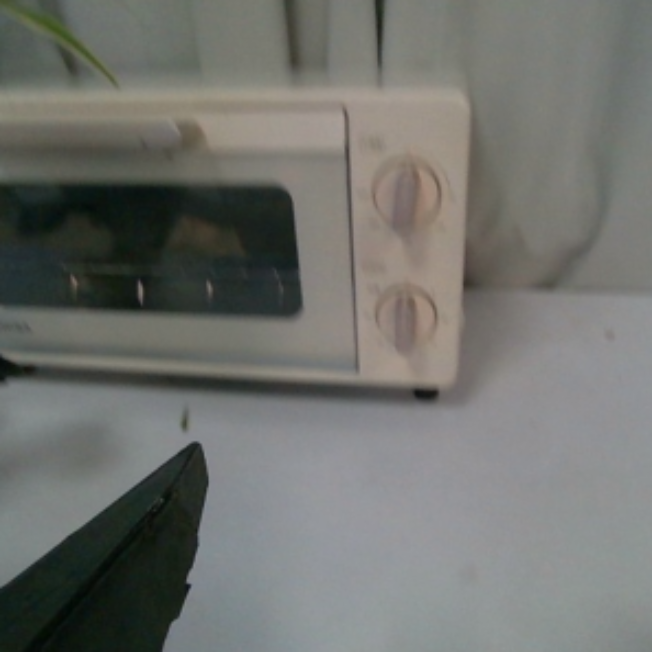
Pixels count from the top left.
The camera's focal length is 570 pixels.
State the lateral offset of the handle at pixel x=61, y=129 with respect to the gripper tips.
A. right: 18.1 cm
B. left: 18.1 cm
B. left: 18.1 cm

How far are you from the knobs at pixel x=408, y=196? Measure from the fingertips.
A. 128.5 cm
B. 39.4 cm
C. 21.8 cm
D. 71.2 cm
C. 21.8 cm

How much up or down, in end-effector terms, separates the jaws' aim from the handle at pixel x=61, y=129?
Up: 1.3 cm.

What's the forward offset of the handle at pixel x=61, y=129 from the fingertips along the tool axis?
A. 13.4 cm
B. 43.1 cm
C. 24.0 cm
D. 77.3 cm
C. 24.0 cm

